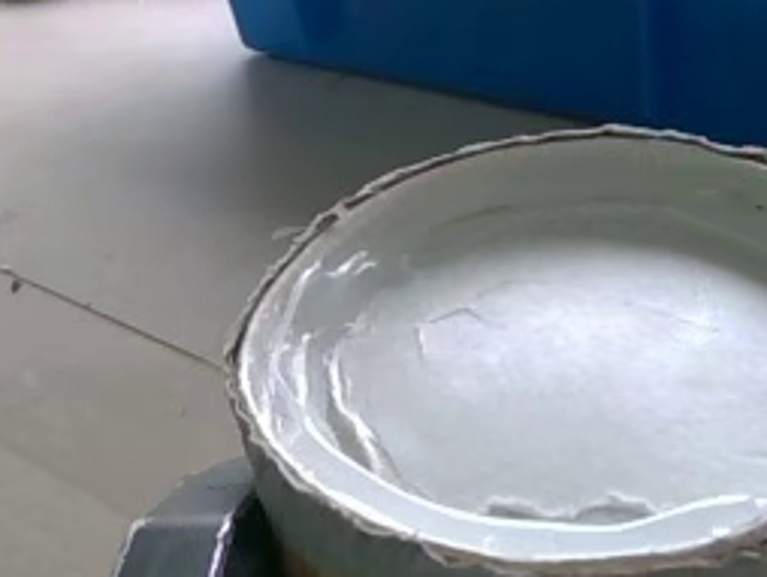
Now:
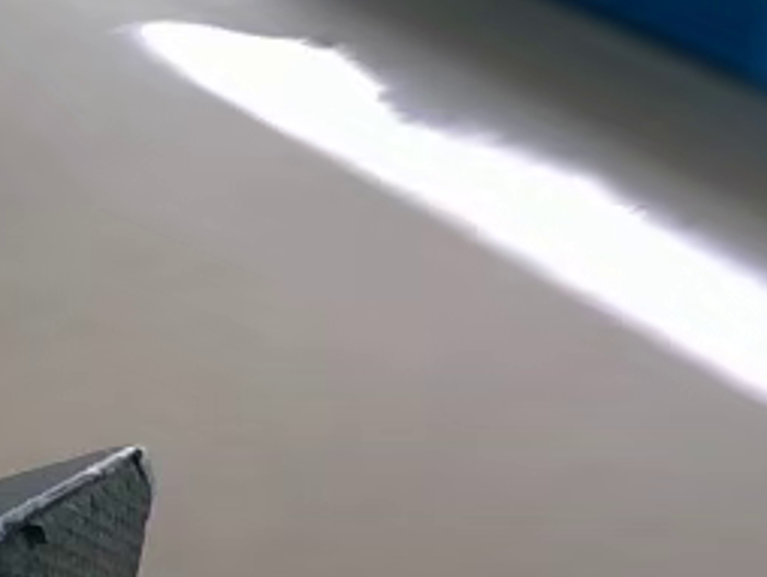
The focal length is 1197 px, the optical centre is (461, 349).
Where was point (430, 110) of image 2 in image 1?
hidden
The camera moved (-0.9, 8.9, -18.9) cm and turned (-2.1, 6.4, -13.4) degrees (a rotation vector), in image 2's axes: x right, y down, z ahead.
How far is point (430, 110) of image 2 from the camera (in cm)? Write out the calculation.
Same point in image 1: hidden, so can't triangulate
Estimated depth ≈ 40.5 cm
